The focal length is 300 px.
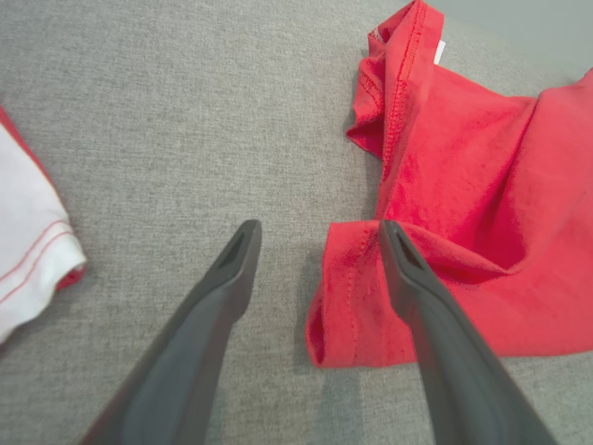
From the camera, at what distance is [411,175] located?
0.140m

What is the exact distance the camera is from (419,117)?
138 millimetres

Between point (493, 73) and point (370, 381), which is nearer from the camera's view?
point (370, 381)

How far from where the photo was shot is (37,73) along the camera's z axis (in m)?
0.133

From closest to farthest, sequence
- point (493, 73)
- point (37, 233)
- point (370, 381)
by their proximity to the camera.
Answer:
point (37, 233)
point (370, 381)
point (493, 73)

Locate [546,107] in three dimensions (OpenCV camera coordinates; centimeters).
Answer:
(15.0, -6.9, 16.7)

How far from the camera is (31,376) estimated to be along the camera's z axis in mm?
94

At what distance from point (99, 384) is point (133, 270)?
0.037 metres

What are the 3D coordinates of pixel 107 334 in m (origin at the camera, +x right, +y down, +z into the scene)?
(-0.063, 0.037, 0.103)

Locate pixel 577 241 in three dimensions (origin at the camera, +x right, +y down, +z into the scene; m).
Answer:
(0.170, 0.012, 0.170)

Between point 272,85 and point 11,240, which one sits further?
point 272,85

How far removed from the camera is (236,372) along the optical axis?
0.109 m

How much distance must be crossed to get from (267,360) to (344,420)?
0.120ft

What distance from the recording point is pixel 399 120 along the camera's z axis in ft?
0.469

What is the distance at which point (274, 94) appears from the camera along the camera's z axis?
0.539ft

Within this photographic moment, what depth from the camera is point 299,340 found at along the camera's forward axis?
0.119 metres

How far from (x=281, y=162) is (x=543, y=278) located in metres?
0.153

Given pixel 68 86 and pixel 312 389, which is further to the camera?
pixel 68 86

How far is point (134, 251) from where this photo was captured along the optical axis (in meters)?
0.115

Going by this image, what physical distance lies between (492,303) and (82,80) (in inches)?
8.56

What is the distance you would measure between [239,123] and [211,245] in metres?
0.065

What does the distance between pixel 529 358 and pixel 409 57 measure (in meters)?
0.165

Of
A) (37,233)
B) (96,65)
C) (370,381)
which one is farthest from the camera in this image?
(96,65)
